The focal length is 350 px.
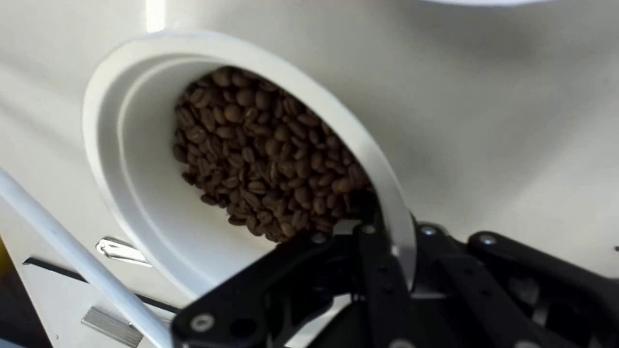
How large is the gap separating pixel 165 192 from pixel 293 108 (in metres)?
0.075

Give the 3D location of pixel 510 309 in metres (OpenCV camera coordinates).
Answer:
(0.045, 0.030, 0.081)

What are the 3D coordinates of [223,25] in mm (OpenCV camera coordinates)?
(-40, -67, 159)

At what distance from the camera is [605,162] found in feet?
0.517

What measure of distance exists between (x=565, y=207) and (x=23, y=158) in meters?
0.332

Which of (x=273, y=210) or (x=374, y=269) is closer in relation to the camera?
(x=374, y=269)

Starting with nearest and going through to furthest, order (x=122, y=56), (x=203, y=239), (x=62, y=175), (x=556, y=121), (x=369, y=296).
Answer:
1. (x=369, y=296)
2. (x=122, y=56)
3. (x=556, y=121)
4. (x=203, y=239)
5. (x=62, y=175)

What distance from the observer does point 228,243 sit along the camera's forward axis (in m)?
0.190

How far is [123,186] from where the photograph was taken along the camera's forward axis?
0.151 m

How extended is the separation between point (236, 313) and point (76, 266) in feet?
0.392

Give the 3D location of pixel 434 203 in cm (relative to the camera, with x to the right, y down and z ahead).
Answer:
(6.6, 1.5, 19.2)

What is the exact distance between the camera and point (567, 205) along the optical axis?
17.5 centimetres

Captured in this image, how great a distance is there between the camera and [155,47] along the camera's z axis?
105 millimetres

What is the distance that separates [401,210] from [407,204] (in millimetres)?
82

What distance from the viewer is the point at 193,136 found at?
15.7cm

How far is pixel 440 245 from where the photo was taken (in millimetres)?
118

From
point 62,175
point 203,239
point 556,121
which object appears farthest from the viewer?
point 62,175

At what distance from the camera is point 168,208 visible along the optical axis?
0.169 meters

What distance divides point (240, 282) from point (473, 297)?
60 mm

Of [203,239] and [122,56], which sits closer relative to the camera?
[122,56]

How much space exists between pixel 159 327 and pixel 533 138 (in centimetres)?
18.8

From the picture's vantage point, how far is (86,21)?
17.3 centimetres

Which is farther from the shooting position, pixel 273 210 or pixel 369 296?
pixel 273 210
